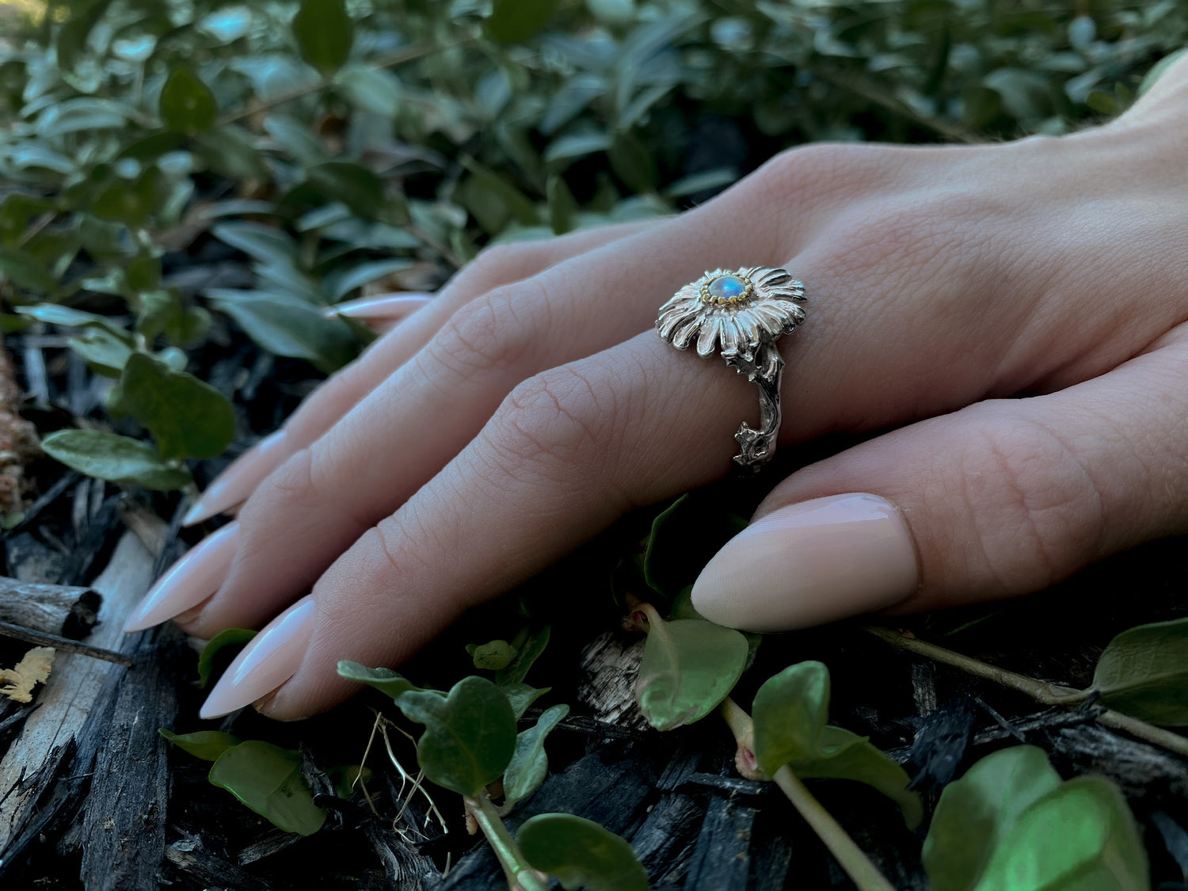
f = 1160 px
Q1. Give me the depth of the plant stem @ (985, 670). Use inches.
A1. around 4.7 inches

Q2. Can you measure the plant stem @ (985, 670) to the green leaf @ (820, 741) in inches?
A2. around 0.9 inches

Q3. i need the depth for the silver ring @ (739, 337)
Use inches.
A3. around 5.3 inches

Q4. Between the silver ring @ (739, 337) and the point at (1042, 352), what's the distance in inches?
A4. around 1.5 inches

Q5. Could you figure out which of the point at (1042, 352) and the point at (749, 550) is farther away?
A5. the point at (1042, 352)

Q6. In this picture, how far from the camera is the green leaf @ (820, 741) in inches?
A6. around 4.2 inches

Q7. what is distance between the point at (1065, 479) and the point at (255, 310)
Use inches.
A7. around 4.9 inches

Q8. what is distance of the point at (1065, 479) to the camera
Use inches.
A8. around 4.6 inches

